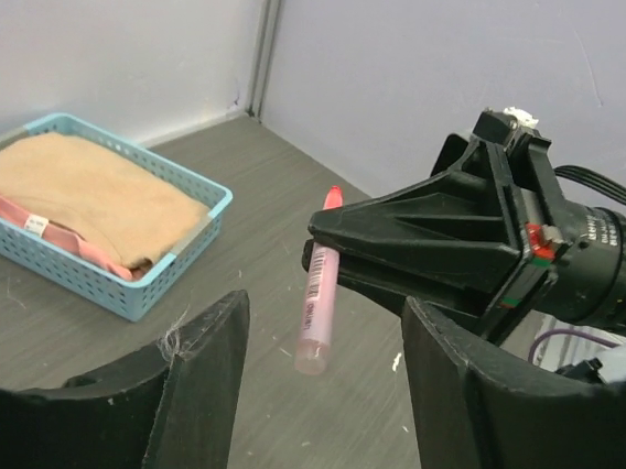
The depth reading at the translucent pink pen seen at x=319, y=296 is 150 mm.
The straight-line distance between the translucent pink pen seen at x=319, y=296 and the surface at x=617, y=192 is 181 mm.
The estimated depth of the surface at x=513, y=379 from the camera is 72 mm.
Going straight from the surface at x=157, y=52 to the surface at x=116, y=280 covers 433 mm.
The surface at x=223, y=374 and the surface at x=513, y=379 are 72 mm apart.
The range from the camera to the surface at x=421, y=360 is 116 mm.
